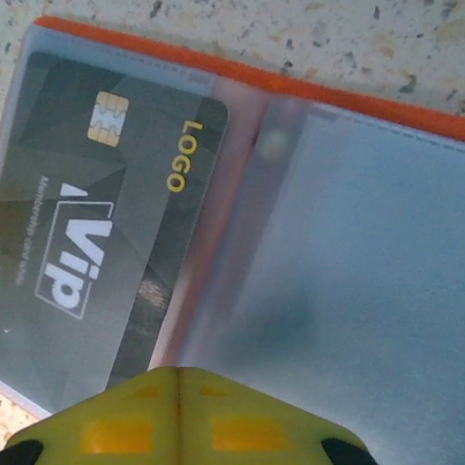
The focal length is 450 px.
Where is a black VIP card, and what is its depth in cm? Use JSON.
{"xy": [111, 155], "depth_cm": 11.2}
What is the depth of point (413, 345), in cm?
8.9
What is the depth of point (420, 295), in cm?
8.8
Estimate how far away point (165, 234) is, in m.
0.11
